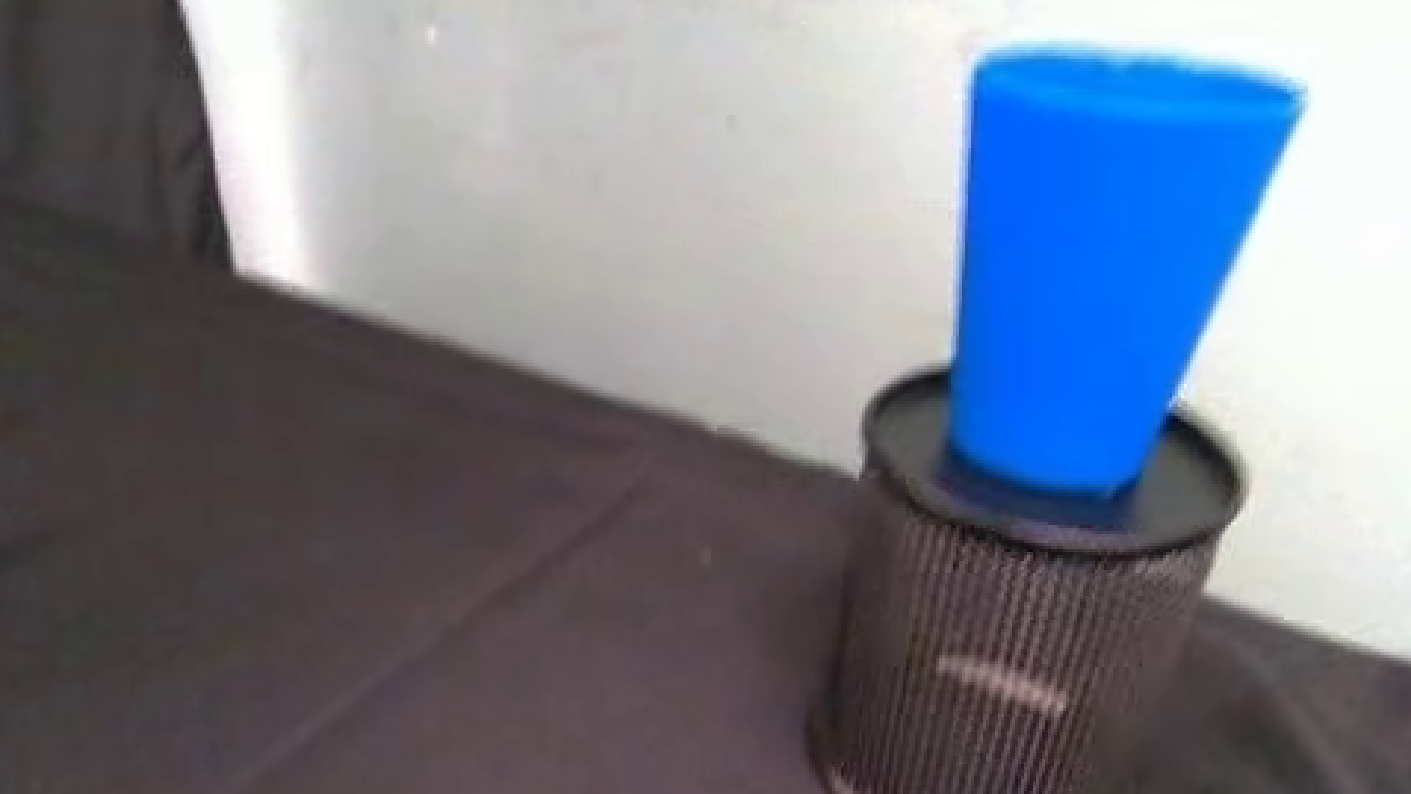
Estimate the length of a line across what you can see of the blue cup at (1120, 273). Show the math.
Actual size ≈ 9.7 cm
Edges: (1100, 492), (1141, 57)
Size in the image = √((1141 − 1100)² + (492 − 57)²) = 437 px
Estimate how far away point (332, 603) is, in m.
0.370
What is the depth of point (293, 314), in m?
0.562
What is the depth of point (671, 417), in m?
0.480
